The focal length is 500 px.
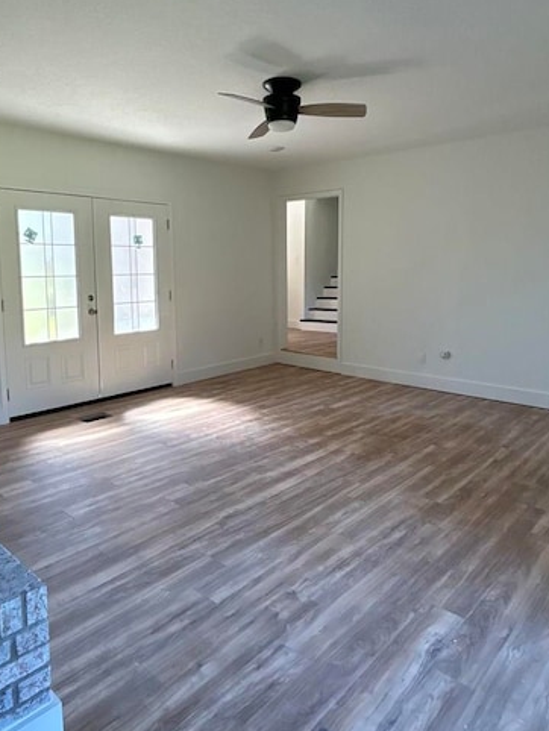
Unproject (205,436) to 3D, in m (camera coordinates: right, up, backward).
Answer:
(-0.59, -0.55, -4.16)

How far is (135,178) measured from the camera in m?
5.04

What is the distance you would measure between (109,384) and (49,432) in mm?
1060

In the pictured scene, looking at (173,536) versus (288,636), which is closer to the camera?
(288,636)

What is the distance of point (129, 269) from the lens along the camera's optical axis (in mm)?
5159

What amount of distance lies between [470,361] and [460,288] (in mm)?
779

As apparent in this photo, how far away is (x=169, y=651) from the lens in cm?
192

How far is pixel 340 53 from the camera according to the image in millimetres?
2827

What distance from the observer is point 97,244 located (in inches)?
189

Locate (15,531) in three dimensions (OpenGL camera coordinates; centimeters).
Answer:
(-139, -87, -266)

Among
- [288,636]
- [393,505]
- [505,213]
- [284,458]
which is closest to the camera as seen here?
[288,636]

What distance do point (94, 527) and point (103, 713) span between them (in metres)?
1.17

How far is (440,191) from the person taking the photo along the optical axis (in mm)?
5322

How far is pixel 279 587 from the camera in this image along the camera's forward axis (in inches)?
90.1

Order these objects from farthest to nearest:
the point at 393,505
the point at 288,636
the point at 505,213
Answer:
the point at 505,213
the point at 393,505
the point at 288,636

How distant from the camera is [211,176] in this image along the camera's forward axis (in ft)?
19.1

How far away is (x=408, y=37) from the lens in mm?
2636

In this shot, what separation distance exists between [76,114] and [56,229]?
3.68ft

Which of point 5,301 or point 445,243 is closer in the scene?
point 5,301

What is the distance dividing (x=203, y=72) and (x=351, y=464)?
2794mm

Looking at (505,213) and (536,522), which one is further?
(505,213)

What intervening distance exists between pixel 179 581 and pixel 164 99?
3158 mm

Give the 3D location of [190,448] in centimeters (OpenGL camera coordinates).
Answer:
(-67, -61, -388)
